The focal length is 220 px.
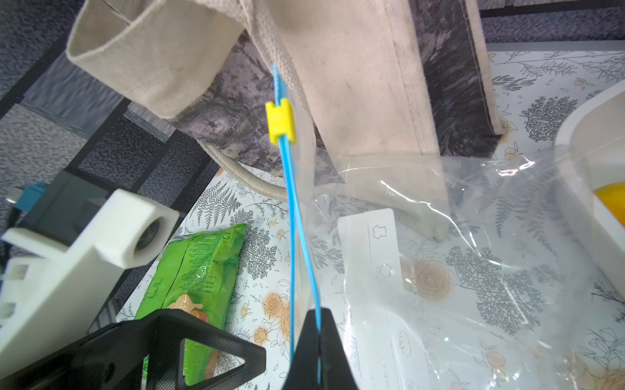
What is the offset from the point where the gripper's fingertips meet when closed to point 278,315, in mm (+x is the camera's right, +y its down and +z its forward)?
(-52, 102, 206)

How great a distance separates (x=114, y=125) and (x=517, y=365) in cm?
62.1

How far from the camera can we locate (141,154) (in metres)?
0.428

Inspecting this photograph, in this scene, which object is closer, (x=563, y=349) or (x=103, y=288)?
(x=103, y=288)

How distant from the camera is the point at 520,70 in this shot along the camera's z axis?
297 millimetres

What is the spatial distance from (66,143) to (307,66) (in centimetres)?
44.1

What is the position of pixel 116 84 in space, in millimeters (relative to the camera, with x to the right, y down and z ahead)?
(-119, -63, 130)

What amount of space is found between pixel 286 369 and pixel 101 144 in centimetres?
45.7

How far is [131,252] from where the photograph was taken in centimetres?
10.3

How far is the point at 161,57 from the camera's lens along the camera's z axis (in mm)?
120

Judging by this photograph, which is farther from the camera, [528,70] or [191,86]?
[528,70]

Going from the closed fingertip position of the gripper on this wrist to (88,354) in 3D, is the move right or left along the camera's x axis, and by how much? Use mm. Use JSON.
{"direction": "left", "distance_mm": 109}

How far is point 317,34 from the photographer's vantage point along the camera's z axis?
0.475 ft

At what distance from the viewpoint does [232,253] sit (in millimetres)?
347

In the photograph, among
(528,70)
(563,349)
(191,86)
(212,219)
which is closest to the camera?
(191,86)

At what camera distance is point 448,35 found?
0.194 metres

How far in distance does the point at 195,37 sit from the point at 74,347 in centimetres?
15.8

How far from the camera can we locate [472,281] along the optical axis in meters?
0.225

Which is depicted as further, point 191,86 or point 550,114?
point 550,114

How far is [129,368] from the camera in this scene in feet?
0.394

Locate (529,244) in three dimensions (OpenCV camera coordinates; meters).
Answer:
(0.213, 0.045, 0.218)

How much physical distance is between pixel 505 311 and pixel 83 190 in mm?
322

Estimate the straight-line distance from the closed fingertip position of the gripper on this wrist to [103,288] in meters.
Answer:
0.109

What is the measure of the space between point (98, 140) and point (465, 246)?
577 millimetres

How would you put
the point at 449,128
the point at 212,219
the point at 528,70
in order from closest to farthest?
the point at 449,128 < the point at 528,70 < the point at 212,219

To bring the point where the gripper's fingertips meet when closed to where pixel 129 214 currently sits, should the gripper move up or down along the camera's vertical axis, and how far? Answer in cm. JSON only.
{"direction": "up", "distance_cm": 4.3}

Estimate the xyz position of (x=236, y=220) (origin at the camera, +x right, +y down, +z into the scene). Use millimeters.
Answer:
(-148, 42, 413)
